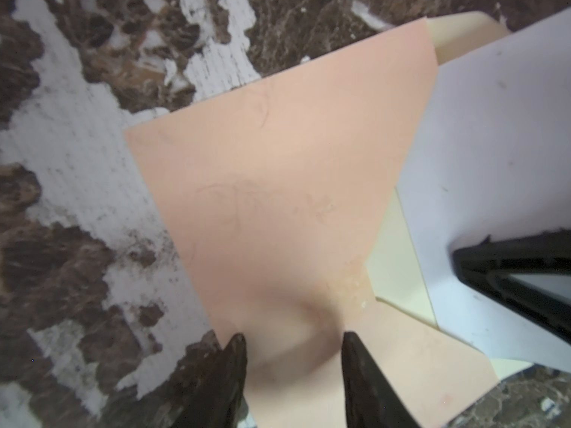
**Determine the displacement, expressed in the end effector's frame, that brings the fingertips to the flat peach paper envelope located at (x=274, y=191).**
Left 0.6 cm, up 4.9 cm and forward 2.3 cm

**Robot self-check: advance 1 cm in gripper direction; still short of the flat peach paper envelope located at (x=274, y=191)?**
Yes

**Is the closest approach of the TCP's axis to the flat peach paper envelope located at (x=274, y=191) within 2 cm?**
No

